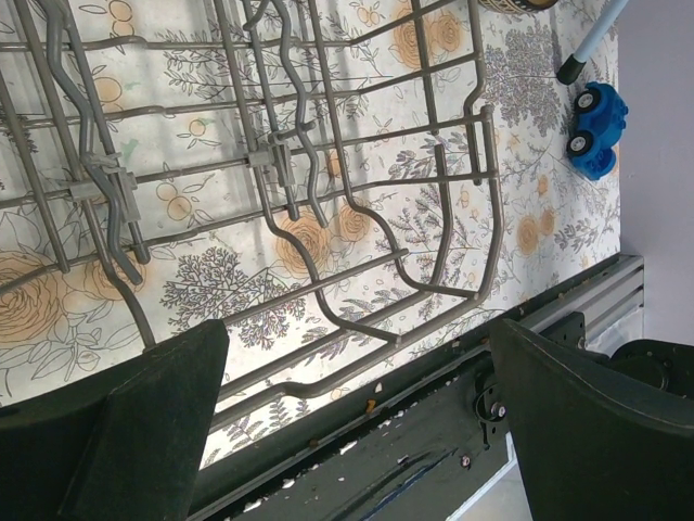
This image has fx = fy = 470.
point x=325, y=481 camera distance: 12.1 inches
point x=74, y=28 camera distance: 8.0 inches
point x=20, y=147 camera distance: 7.6 inches
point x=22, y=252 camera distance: 7.8 inches
